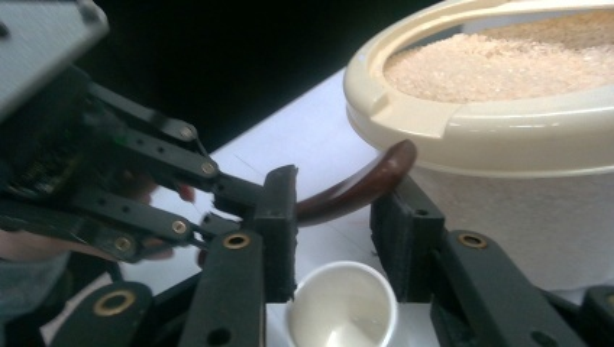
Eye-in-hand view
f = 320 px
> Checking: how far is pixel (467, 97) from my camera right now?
roughly 16.2cm
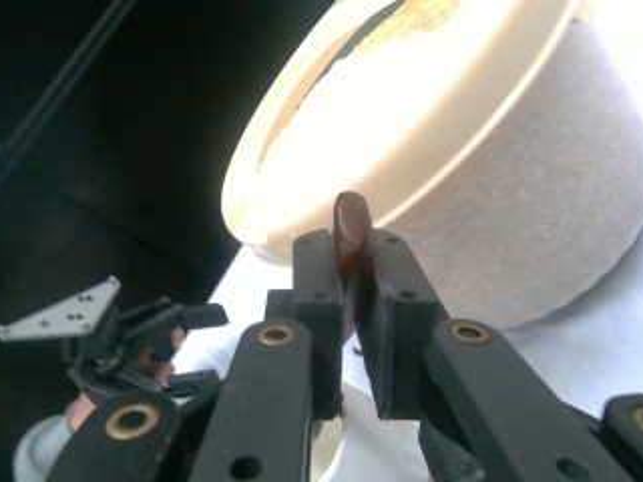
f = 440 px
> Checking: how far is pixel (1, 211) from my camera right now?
roughly 103.9cm
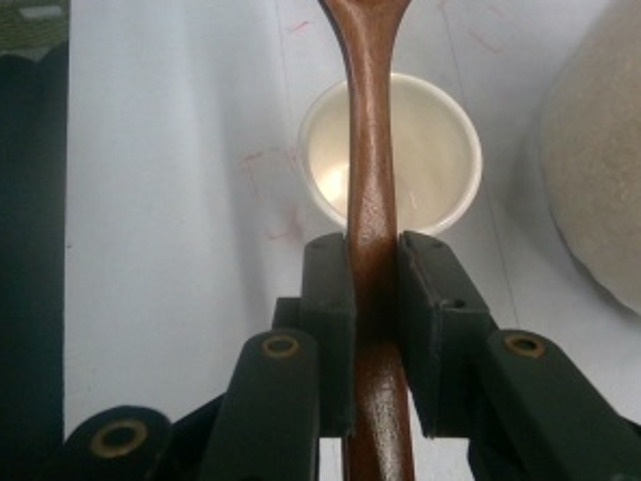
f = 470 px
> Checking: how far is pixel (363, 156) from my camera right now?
roughly 9.7cm
